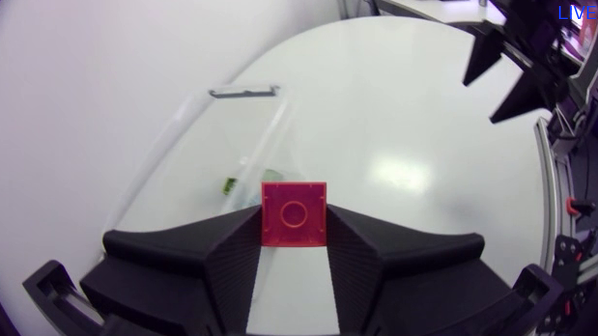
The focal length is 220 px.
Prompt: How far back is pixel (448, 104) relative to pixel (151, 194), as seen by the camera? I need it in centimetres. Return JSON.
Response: {"value_cm": 12.2}

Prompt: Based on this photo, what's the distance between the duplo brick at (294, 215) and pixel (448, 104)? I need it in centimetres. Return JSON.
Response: {"value_cm": 45.5}

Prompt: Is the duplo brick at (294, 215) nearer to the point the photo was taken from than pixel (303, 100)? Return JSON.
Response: {"value": true}

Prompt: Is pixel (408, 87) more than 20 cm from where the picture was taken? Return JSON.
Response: {"value": true}

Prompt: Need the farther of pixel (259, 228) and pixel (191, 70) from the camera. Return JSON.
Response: {"value": "pixel (191, 70)"}

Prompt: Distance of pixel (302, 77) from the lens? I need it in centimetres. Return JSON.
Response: {"value_cm": 55.8}

